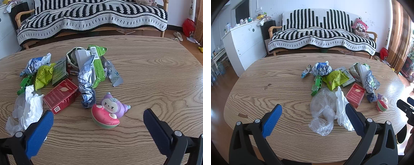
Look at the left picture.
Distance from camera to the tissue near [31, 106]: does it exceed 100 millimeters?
Yes.
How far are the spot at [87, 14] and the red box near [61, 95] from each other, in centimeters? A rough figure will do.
They're about 87 centimeters apart.
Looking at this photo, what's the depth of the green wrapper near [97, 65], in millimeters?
278 millimeters, roughly.
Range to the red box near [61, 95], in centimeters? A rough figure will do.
About 24 centimeters from the camera.
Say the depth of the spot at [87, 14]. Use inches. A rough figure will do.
The depth is 33 inches.
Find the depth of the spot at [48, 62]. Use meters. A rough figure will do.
That's 0.36 meters.
